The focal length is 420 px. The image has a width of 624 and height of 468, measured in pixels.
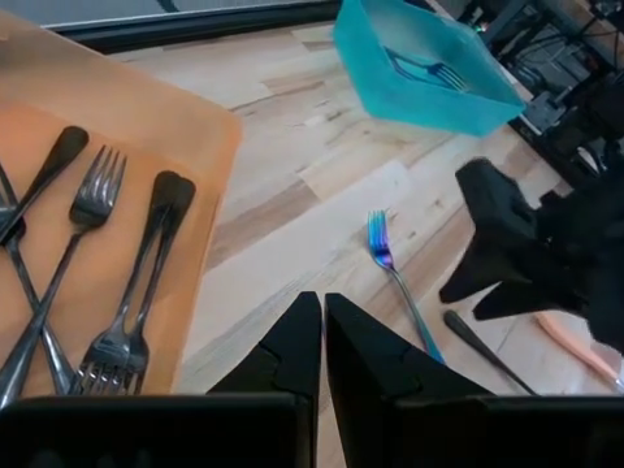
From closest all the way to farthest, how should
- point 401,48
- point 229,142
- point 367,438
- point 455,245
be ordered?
1. point 367,438
2. point 229,142
3. point 455,245
4. point 401,48

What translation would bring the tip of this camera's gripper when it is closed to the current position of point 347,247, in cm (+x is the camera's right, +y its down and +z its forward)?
(3.0, -0.7, 28.7)

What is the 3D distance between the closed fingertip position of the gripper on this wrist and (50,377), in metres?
0.203

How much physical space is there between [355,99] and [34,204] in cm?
39.0

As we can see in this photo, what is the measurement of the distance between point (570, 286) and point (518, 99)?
436 mm

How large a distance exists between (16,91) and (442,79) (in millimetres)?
588

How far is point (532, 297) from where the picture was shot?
1.064 feet

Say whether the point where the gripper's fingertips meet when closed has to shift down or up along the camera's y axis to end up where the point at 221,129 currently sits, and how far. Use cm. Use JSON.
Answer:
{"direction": "up", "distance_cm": 10.1}

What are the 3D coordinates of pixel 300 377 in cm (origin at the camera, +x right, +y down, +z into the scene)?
(-0.2, 2.2, 6.3)

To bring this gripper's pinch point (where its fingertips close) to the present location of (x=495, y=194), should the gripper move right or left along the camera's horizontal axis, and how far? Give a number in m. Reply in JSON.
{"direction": "right", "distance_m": 0.104}

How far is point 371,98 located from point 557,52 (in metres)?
3.036

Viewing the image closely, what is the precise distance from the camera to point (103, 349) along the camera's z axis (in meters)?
0.247

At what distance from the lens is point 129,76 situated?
288mm

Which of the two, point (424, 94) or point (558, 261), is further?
point (424, 94)

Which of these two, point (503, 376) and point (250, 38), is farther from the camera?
point (250, 38)

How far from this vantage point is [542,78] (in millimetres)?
3012

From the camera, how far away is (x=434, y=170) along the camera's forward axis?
0.540m

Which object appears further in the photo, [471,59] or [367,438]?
[471,59]

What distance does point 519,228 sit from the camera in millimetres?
249

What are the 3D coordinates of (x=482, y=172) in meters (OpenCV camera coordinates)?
(0.103, -0.037, 0.262)

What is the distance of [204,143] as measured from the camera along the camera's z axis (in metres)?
0.333

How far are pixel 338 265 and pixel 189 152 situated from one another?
0.162 metres

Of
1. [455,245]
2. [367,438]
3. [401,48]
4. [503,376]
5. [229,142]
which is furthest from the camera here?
[401,48]

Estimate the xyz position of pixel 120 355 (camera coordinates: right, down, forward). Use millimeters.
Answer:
(-118, 75, 249)

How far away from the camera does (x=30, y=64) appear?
0.283m

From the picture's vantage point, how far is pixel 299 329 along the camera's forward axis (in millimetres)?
81

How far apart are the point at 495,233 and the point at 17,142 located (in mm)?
330
